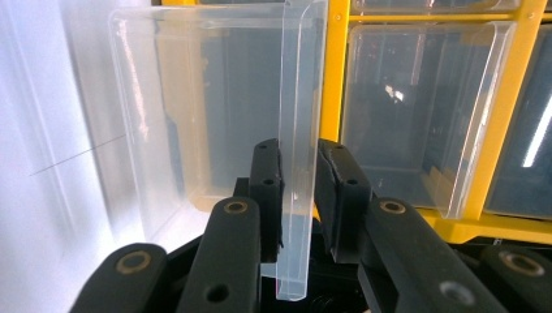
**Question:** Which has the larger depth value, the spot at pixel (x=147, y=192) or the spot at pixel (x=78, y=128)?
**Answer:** the spot at pixel (x=147, y=192)

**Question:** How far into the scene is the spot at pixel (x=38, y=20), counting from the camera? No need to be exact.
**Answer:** 11 cm

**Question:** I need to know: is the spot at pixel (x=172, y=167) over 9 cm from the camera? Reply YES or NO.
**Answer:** YES

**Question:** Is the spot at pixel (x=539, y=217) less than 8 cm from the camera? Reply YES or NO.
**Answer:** NO

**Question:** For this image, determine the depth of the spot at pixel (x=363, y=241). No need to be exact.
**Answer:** 8 cm

